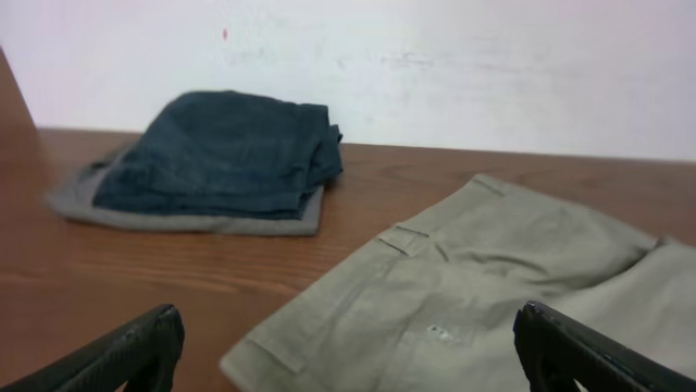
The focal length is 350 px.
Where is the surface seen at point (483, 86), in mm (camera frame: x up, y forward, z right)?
(175, 561, 212)

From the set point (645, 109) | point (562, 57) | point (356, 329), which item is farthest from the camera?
point (645, 109)

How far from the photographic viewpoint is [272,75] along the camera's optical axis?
0.552m

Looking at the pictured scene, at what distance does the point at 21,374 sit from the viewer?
244mm

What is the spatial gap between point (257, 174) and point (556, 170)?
1.541ft

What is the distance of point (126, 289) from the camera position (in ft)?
1.029

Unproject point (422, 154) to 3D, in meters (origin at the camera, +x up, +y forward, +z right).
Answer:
(0.071, 0.594, 0.121)

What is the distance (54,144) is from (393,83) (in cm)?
54.2

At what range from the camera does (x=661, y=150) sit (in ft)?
2.042

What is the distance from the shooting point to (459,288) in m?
0.321

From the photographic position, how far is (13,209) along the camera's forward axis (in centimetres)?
40.2

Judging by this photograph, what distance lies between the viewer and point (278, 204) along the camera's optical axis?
14.78 inches

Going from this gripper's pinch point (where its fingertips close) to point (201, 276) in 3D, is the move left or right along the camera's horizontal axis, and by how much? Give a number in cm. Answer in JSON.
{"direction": "left", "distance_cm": 13.9}

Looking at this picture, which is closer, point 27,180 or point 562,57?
point 27,180

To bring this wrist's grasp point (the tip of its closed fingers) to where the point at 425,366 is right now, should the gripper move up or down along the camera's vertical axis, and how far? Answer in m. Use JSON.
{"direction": "down", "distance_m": 0.078}

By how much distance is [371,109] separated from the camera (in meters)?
0.582

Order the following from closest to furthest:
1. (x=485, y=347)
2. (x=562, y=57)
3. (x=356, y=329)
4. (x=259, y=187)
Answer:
(x=485, y=347)
(x=356, y=329)
(x=259, y=187)
(x=562, y=57)

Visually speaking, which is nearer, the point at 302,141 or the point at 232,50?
the point at 302,141

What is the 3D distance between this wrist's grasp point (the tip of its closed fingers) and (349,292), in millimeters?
230

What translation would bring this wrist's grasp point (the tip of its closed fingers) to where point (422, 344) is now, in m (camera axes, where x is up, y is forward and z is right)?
(-0.066, 0.143, 0.050)

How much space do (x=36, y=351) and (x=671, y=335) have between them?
18.87 inches

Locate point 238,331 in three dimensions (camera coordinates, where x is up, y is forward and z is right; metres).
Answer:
(-0.109, 0.283, -0.090)

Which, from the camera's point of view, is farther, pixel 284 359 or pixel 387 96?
pixel 387 96

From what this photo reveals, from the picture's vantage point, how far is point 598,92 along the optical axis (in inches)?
22.25

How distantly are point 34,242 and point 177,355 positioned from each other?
384 millimetres

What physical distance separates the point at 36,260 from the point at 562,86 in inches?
28.33

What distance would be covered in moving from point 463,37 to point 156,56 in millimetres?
468
